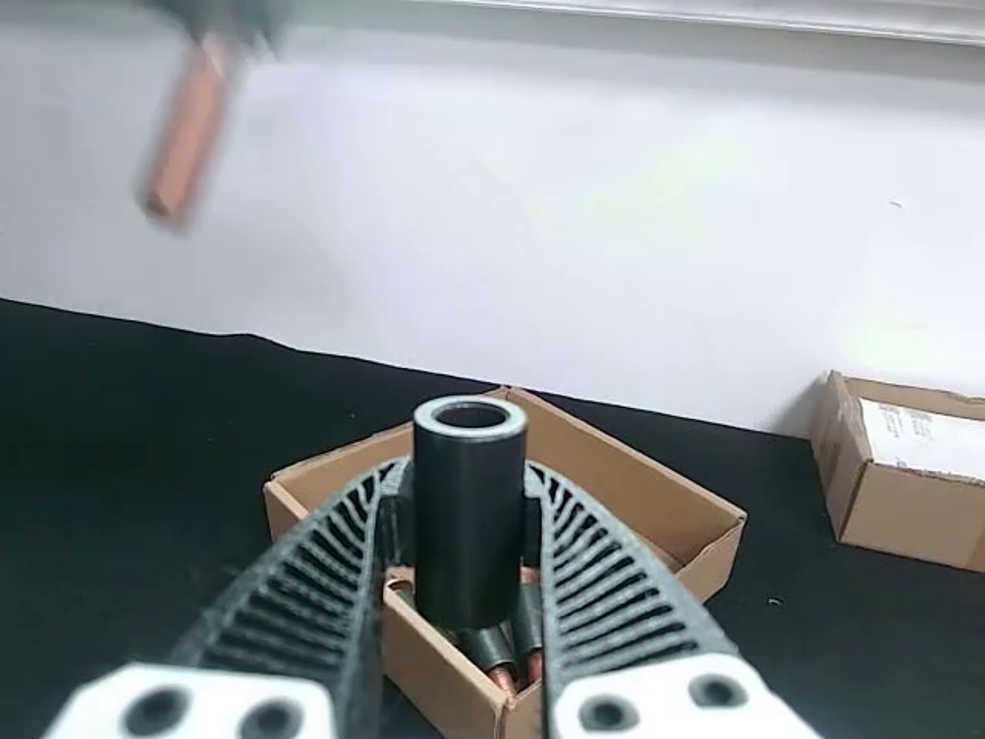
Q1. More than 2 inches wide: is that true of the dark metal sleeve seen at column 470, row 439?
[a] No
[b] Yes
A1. a

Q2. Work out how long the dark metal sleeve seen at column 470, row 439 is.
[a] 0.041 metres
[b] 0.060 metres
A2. a

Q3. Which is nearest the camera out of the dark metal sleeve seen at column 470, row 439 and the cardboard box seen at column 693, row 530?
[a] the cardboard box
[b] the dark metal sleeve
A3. b

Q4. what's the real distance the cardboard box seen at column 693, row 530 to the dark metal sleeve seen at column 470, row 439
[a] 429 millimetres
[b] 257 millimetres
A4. b

